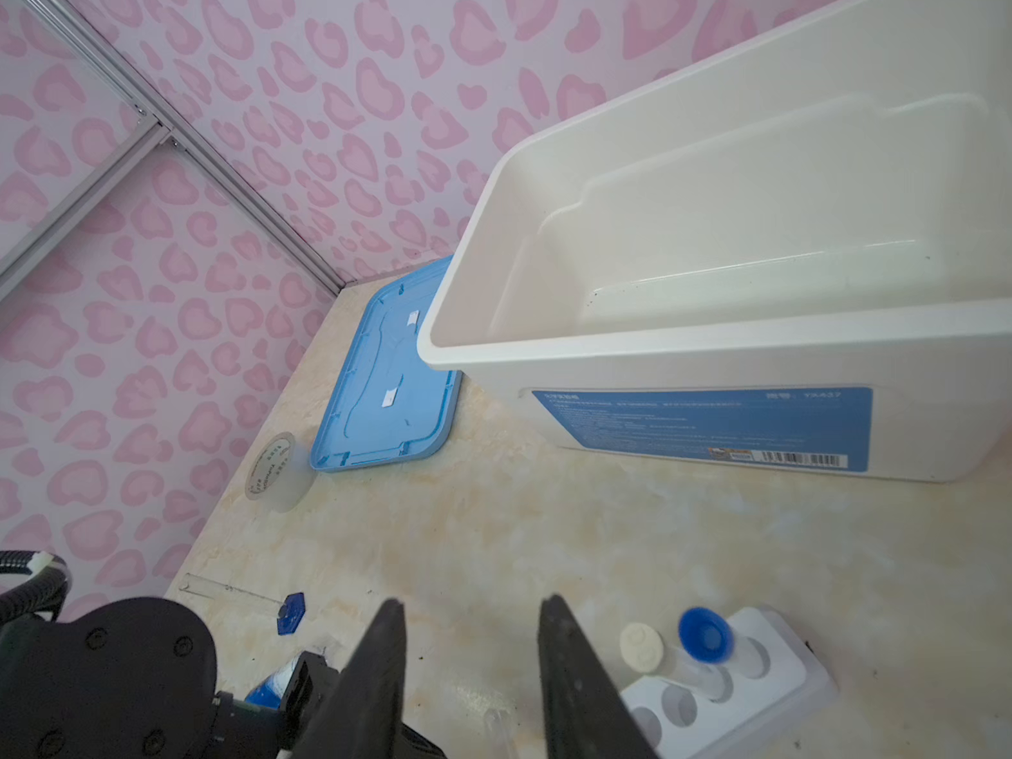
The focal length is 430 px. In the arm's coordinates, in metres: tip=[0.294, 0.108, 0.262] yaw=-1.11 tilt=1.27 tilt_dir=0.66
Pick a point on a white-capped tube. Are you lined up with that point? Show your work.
White-capped tube: at (642, 646)
Going straight down, the gripper lands at: (687, 720)
Offset right in the image ≈ 0.014 m (measured in the arm's xy plane; from this camera angle, the point appears left of the landing spot)
Offset up in the image ≈ 0.010 m
Image right, in the arm's axes = (cos(yaw), sin(yaw)) = (cos(-1.11), sin(-1.11)) = (0.445, -0.896)
Image up, in the arm's axes = (-sin(yaw), cos(yaw)) = (0.896, 0.445)
Move = offset right × image right + offset up × image up = 0.014 × (0.445, -0.896) + 0.010 × (0.896, 0.445) = (0.015, -0.008) m
Target = tip + move = (0.294, 0.108) + (0.015, -0.008) = (0.309, 0.100) m
Length of the move = √(0.015² + (-0.008)²) = 0.017 m
Lined up (within 0.02 m)? 0.017 < 0.02, so yes
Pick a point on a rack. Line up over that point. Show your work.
Rack: at (743, 676)
Going straight down, the gripper lands at: (687, 720)
Offset right in the image ≈ 0.033 m
Offset up in the image ≈ 0.014 m
Image right, in the arm's axes = (cos(yaw), sin(yaw)) = (cos(-1.11), sin(-1.11)) = (0.445, -0.896)
Image up, in the arm's axes = (-sin(yaw), cos(yaw)) = (0.896, 0.445)
Move = offset right × image right + offset up × image up = 0.033 × (0.445, -0.896) + 0.014 × (0.896, 0.445) = (0.027, -0.023) m
Target = tip + move = (0.294, 0.108) + (0.027, -0.023) = (0.321, 0.085) m
Length of the move = √(0.027² + (-0.023)²) = 0.035 m
Lined up before the move (within 0.02 m)? 0.035 ≥ 0.02, so no
